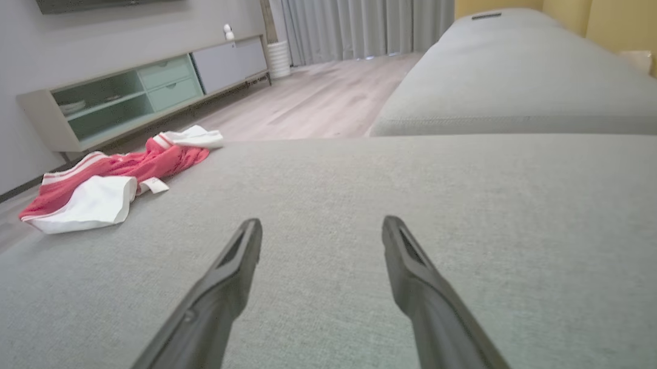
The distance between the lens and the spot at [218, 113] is 2.53 metres.
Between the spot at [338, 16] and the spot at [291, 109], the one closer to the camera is the spot at [291, 109].
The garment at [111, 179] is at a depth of 0.38 metres.
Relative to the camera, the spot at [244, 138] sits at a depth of 1.82 metres.
